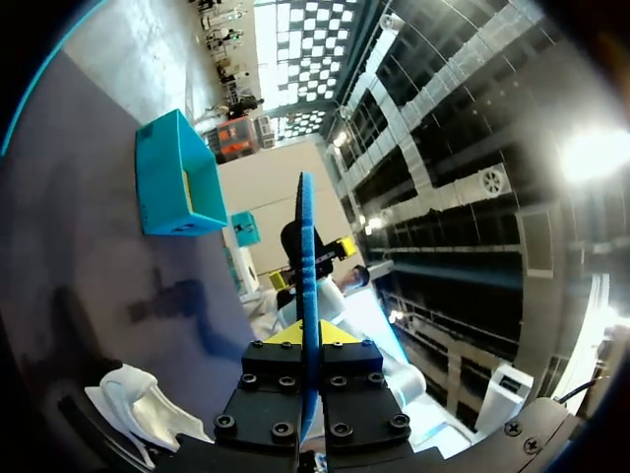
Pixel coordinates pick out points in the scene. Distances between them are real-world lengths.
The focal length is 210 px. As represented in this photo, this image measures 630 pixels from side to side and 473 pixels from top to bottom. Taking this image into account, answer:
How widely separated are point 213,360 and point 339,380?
603mm

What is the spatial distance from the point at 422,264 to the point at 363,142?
13.805ft

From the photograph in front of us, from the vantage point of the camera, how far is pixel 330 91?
20.181 ft

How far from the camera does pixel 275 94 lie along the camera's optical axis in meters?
5.724

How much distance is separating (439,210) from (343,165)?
4.320 meters

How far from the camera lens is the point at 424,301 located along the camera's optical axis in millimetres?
5273

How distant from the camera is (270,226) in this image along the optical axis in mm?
2450

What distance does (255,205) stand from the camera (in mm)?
2502

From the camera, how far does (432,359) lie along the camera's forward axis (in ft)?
16.692

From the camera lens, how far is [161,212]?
1.216 feet

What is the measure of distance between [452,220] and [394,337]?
3447 millimetres

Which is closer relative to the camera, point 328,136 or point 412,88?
point 412,88

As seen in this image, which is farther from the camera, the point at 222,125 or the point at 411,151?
the point at 411,151

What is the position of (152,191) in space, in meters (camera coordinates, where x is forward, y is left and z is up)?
(0.365, 0.371, 0.115)

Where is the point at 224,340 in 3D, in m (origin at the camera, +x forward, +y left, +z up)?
(0.641, 0.317, -0.356)

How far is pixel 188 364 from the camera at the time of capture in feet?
1.205

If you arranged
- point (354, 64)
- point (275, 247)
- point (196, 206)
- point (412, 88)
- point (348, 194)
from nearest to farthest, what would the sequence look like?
point (196, 206) < point (275, 247) < point (412, 88) < point (354, 64) < point (348, 194)
